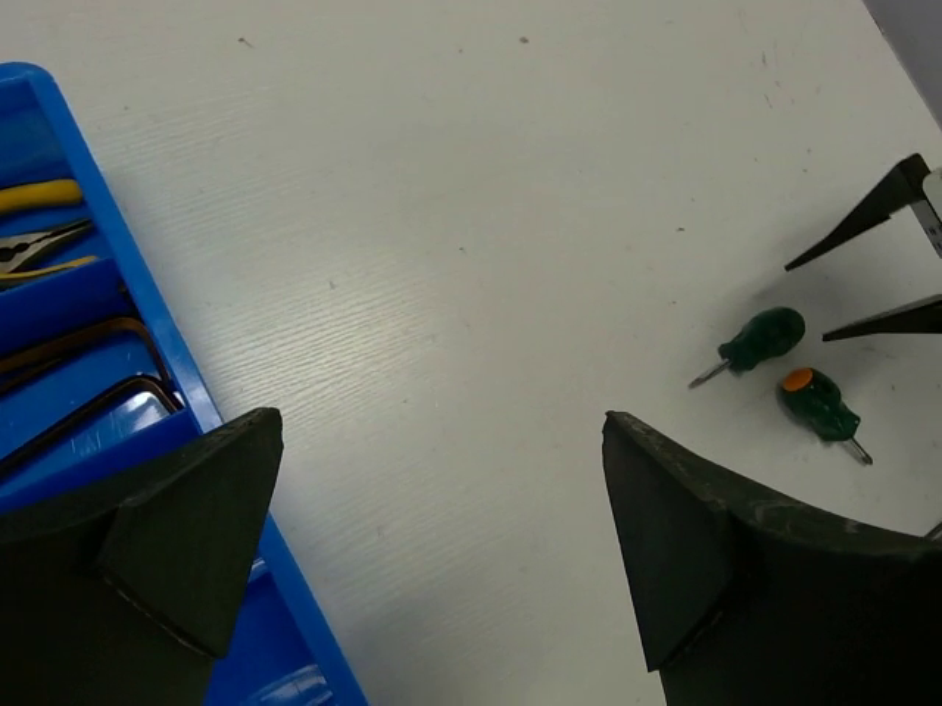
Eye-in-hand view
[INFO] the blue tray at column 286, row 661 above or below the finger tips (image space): Below.
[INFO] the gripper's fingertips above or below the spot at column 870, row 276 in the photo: Below.
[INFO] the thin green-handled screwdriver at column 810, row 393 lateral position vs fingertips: 10.0 inches to the right.
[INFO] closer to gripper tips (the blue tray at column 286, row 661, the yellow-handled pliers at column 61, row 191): The blue tray.
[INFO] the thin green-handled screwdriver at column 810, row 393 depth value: 16.0 inches.
